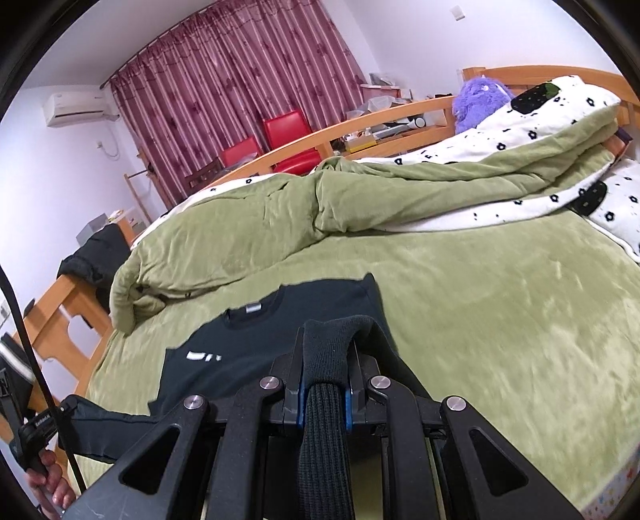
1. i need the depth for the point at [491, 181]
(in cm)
44.8 centimeters from the camera.
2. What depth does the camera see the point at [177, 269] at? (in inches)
Around 27.6 inches.
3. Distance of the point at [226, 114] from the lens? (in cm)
Maybe 180.7 centimeters.
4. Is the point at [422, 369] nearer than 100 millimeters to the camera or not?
No.
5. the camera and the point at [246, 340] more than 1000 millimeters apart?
No.
